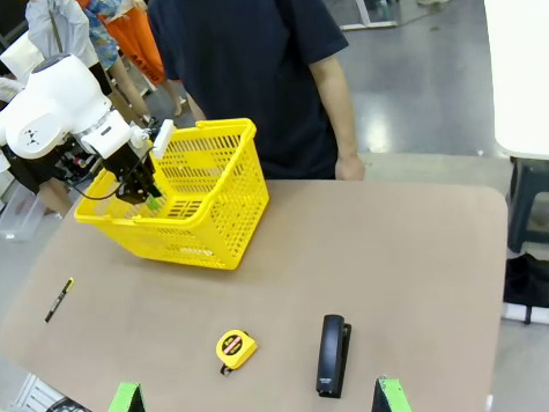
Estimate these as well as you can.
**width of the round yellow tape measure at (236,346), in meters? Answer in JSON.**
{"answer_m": 0.060}

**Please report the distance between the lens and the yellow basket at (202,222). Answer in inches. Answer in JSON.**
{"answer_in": 25.5}

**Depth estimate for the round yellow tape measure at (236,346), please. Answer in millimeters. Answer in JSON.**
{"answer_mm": 676}

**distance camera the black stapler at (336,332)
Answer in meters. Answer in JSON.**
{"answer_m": 0.586}

